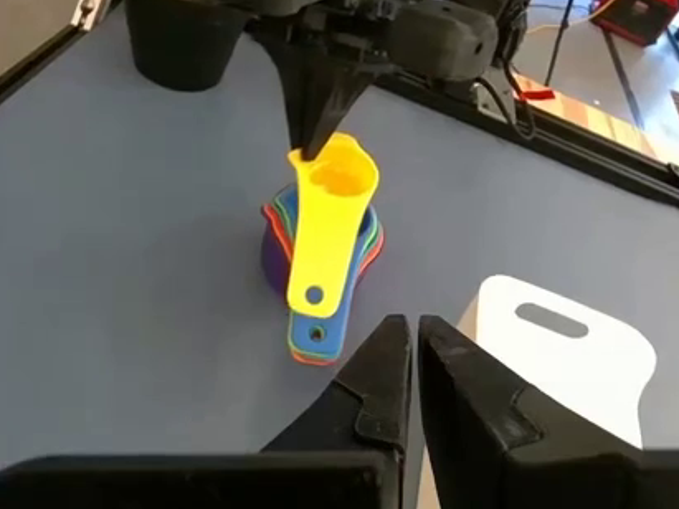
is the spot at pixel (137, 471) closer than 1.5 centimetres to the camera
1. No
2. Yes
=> 1. No
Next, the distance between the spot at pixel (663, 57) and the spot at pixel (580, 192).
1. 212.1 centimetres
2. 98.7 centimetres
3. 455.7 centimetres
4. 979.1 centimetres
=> 3. 455.7 centimetres
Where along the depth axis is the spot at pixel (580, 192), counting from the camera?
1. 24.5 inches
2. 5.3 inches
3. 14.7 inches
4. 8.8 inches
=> 1. 24.5 inches
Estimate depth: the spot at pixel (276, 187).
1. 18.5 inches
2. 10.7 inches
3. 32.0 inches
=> 1. 18.5 inches
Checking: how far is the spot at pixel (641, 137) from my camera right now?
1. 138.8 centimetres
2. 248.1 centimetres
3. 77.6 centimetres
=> 3. 77.6 centimetres
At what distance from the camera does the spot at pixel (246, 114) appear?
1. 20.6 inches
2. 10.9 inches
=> 1. 20.6 inches
